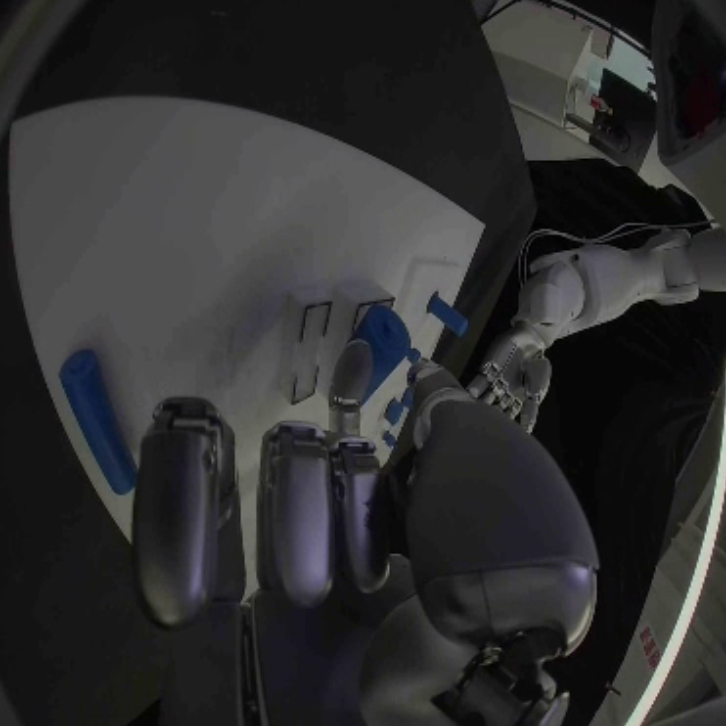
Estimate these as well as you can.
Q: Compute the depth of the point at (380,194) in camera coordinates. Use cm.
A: 15.6
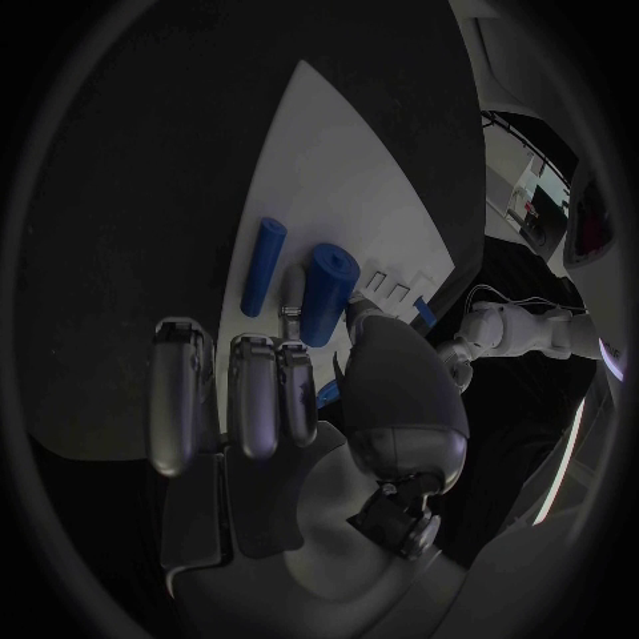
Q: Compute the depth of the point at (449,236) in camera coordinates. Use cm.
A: 20.8
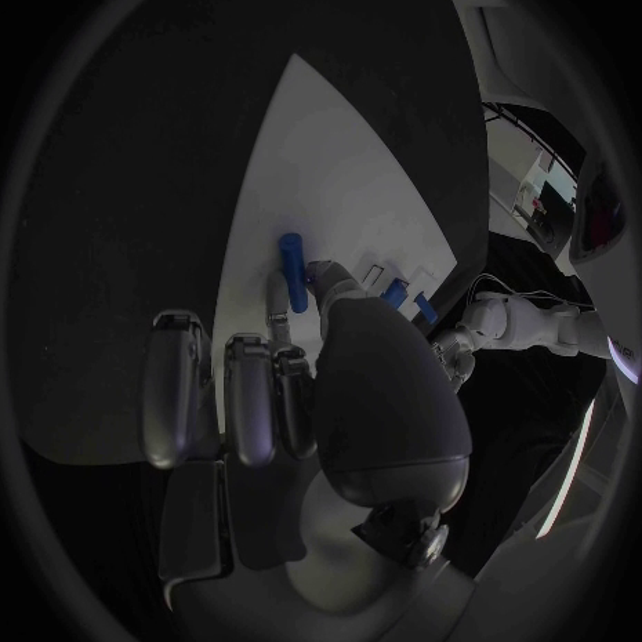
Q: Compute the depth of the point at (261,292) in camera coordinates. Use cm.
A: 14.4
